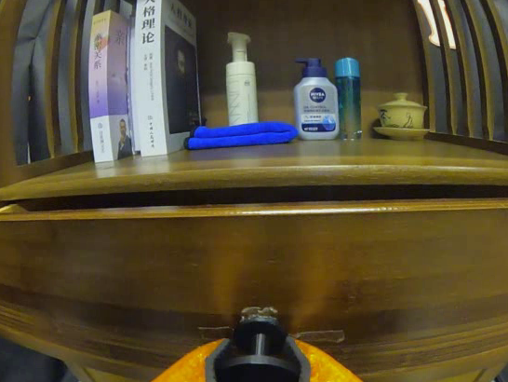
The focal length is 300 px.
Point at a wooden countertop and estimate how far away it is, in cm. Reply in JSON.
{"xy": [454, 167], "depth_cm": 16.8}
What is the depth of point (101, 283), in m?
0.16
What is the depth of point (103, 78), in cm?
29.2
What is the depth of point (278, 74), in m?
0.47
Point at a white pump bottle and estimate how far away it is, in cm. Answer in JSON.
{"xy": [241, 80], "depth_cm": 38.8}
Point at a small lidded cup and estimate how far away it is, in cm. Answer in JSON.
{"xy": [401, 114], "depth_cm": 39.1}
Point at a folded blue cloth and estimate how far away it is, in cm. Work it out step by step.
Location: (241, 135)
Edge pixels: (188, 139), (296, 131)
Size in the image = sqrt((296 - 188)**2 + (139 - 131)**2) = 108 px
Physical size ~ 13.5 cm
Depth = focal length * physical size / size in the image = 300 * 13.5 / 108 = 37.5 cm
